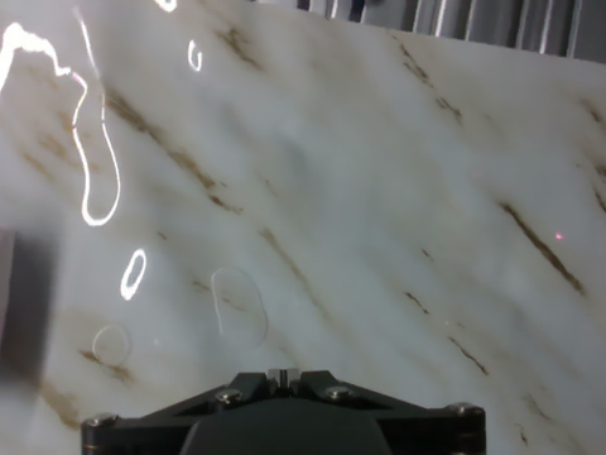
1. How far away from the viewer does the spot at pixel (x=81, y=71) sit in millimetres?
The spot at pixel (x=81, y=71) is at a depth of 416 mm.
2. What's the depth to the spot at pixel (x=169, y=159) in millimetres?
The scene depth at the spot at pixel (x=169, y=159) is 416 mm.
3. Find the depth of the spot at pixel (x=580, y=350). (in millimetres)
From the look of it, the spot at pixel (x=580, y=350) is 420 mm from the camera.
